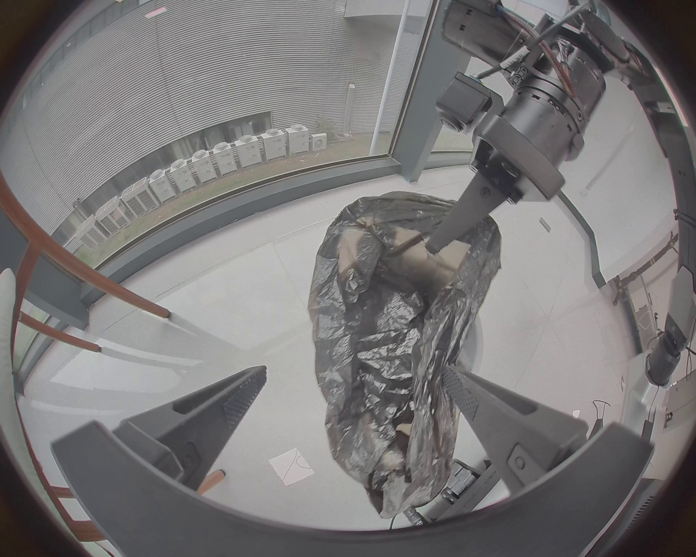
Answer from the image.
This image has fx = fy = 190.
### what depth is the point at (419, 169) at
70.9 centimetres

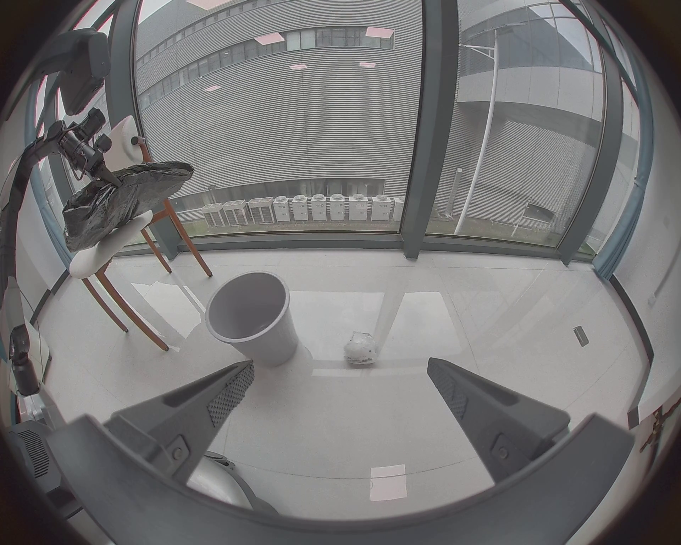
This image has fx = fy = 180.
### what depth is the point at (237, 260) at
88.1 centimetres

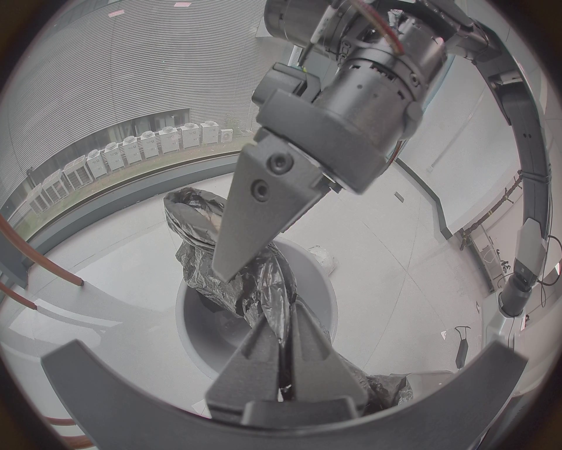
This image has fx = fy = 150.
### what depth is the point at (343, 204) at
77.3 centimetres

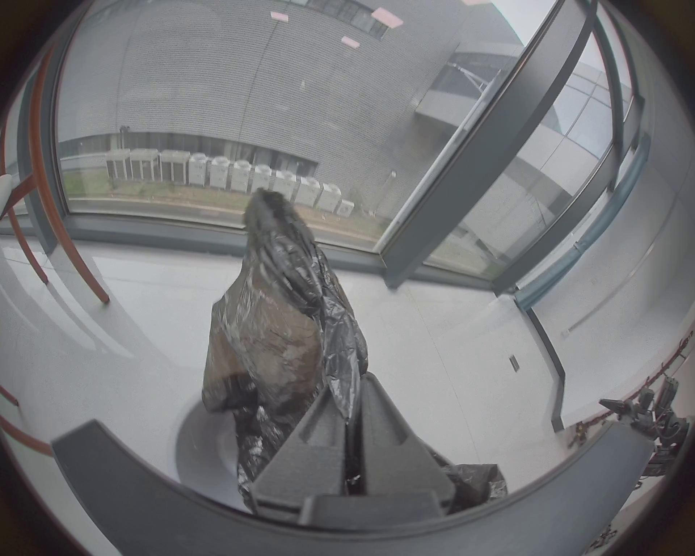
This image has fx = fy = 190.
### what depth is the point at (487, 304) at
127.5 centimetres

